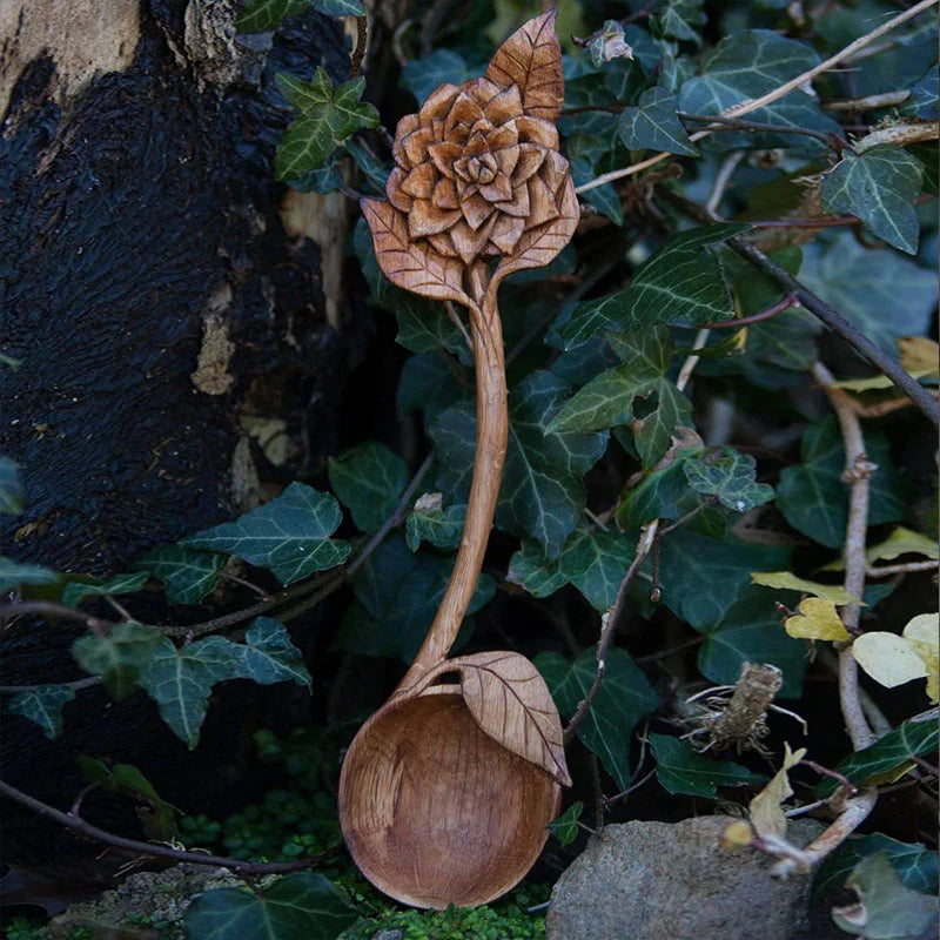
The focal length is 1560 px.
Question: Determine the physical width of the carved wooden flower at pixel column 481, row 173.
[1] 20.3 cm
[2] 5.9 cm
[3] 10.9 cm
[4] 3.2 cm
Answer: 2

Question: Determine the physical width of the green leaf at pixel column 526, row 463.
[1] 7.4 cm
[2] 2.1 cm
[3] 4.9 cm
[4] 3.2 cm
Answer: 3

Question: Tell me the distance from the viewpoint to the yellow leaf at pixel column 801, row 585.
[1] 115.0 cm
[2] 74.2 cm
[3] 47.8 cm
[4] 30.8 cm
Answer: 3

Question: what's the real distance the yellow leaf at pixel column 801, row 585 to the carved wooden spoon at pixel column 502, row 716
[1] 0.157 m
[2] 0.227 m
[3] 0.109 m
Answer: 3

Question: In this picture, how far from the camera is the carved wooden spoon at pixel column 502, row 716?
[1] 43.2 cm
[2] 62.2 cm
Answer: 1

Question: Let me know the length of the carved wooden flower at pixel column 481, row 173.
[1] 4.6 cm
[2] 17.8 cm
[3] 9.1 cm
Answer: 3

